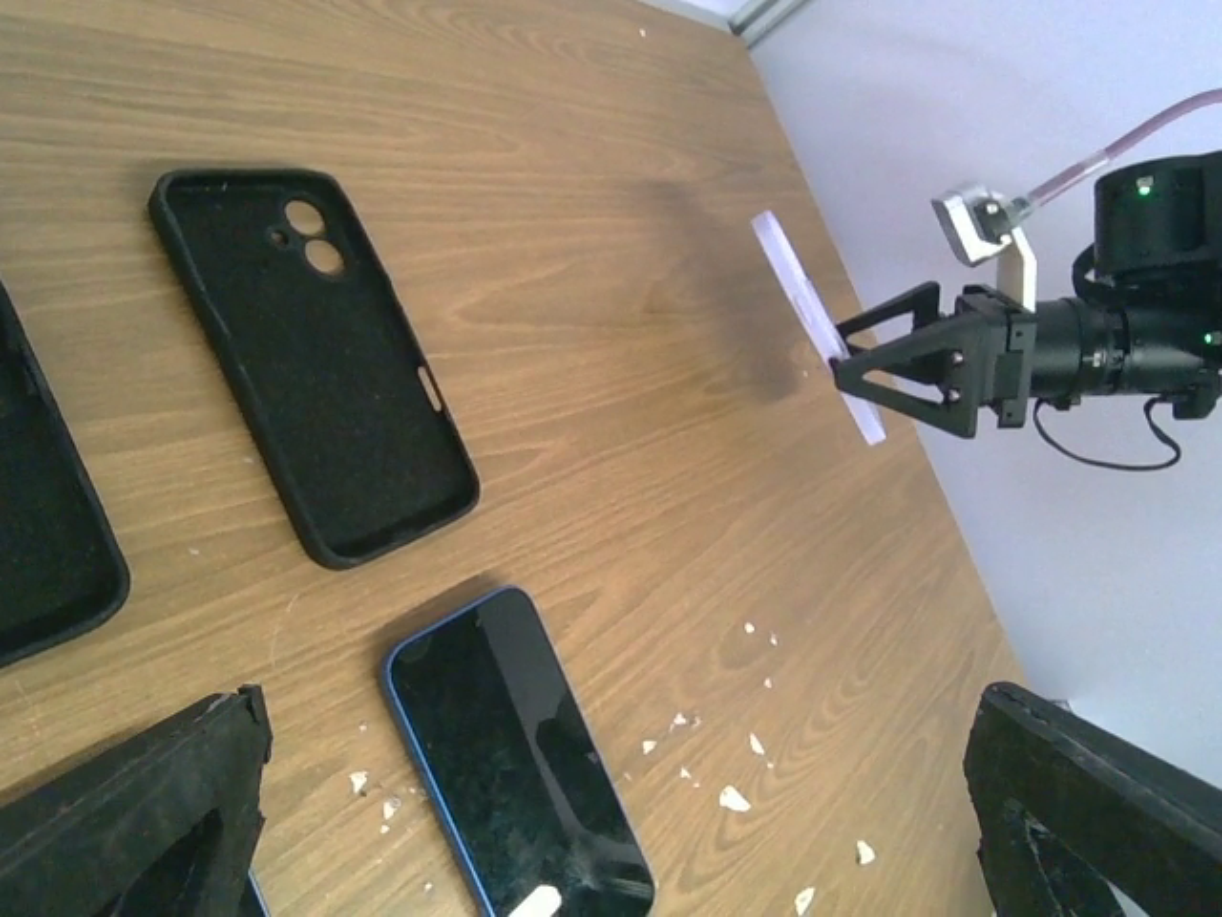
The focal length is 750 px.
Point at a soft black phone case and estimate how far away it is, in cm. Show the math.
Position in the image: (316, 348)
Opposite edges: (234, 171), (406, 541)
Apparent size = sqrt((406 - 234)^2 + (541 - 171)^2) = 408 px
Physical size ≈ 15.1 cm
Depth = focal length * physical size / apparent size = 750 * 15.1 / 408 = 27.8 cm
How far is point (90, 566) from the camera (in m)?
0.208
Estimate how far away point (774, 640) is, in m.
0.431
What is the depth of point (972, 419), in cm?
40.3
